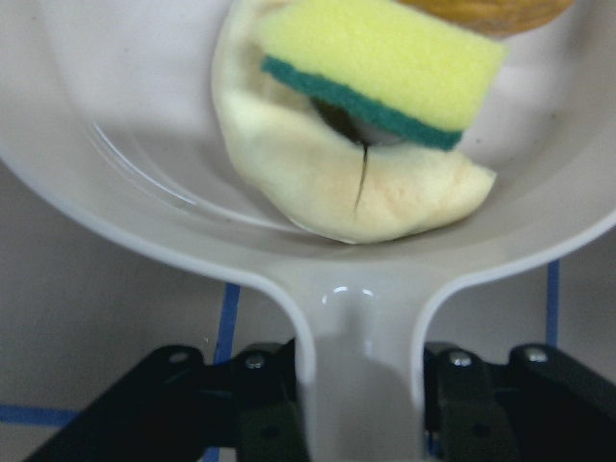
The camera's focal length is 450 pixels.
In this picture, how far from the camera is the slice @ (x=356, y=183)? 14.8 cm
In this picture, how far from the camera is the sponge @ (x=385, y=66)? 12.9 cm
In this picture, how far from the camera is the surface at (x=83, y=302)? 25.7 cm
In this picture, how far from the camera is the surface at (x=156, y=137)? 16.7 cm
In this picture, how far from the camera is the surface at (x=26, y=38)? 14.6 cm
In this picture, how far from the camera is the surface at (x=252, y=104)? 14.9 cm
